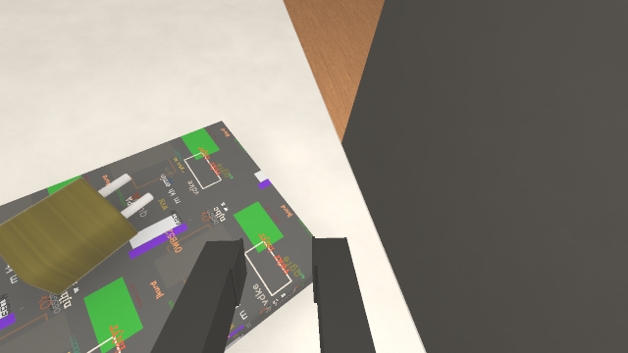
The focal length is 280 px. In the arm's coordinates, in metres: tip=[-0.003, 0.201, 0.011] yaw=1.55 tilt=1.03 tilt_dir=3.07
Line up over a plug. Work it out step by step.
Plug: pixel (67, 234)
Going straight down, the gripper lands at: (277, 281)
Gap right in the image ≈ -0.090 m
Gap up in the image ≈ 0.013 m
Image right, in the arm's axes = (cos(yaw), sin(yaw)) = (cos(1.55), sin(1.55)) = (0.021, 1.000)
Image up, in the arm's axes = (-sin(yaw), cos(yaw)) = (-1.000, 0.021)
Move = gap right × image right + gap up × image up = -0.090 × (0.021, 1.000) + 0.013 × (-1.000, 0.021) = (-0.015, -0.090) m
Target = tip + move = (-0.003, 0.201) + (-0.015, -0.090) = (-0.018, 0.111) m
Distance to move = √((-0.015)² + (-0.090)²) = 0.091 m
Already lined up (within 0.02 m)? 0.091 ≥ 0.02, so no
